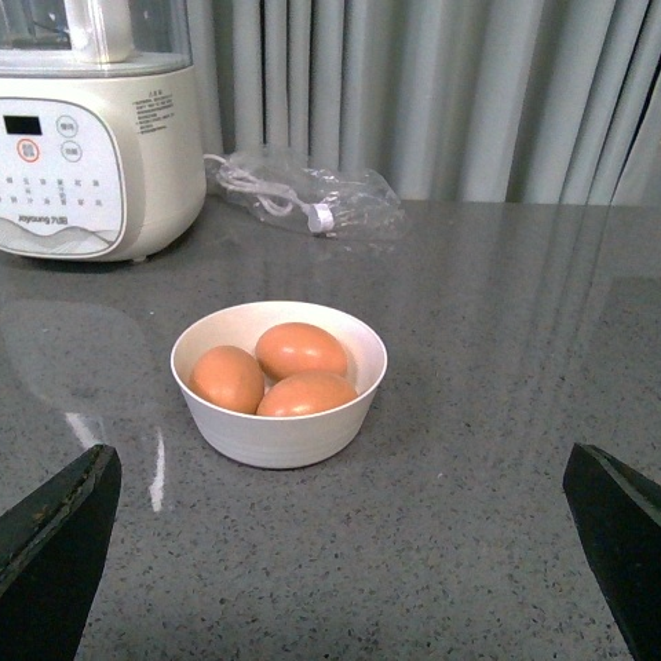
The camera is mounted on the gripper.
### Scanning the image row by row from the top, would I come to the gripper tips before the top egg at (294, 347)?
No.

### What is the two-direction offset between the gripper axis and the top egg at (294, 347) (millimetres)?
Left 5 millimetres, down 97 millimetres.

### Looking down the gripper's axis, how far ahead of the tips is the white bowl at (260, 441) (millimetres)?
About 129 millimetres.

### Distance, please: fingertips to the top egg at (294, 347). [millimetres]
About 223 millimetres.

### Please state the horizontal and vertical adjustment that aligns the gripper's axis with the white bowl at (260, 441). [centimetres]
Left 2.1 centimetres, down 10.7 centimetres.

